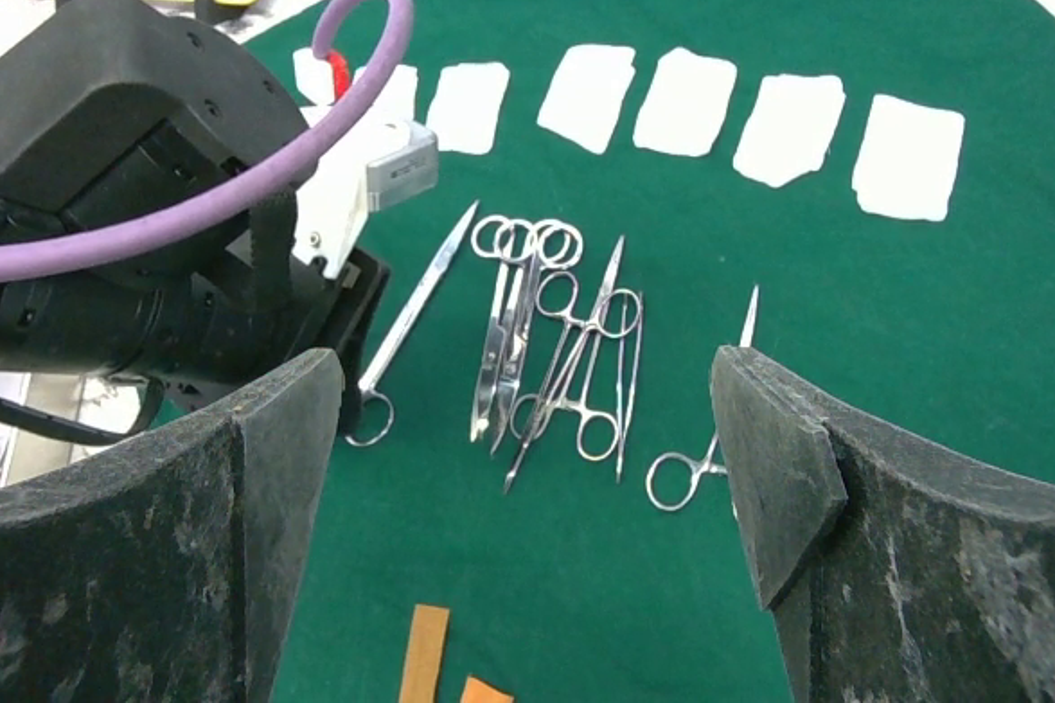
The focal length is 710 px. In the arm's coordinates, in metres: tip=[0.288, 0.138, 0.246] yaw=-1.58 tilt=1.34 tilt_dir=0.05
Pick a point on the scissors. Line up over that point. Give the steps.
Scissors: at (700, 468)
Where the gripper would land: (643, 509)
Gap right in the image ≈ 0.030 m
Gap up in the image ≈ 0.018 m
Image right, in the arm's axes = (cos(yaw), sin(yaw)) = (cos(-1.58), sin(-1.58)) = (-0.009, -1.000)
Image up, in the arm's axes = (-sin(yaw), cos(yaw)) = (1.000, -0.009)
Move = gap right × image right + gap up × image up = 0.030 × (-0.009, -1.000) + 0.018 × (1.000, -0.009) = (0.018, -0.030) m
Goal = tip + move = (0.288, 0.138) + (0.018, -0.030) = (0.306, 0.108) m
Length of the move = √(0.018² + (-0.030)²) = 0.035 m
Lined up to begin with (within 0.02 m)? 0.035 ≥ 0.02, so no
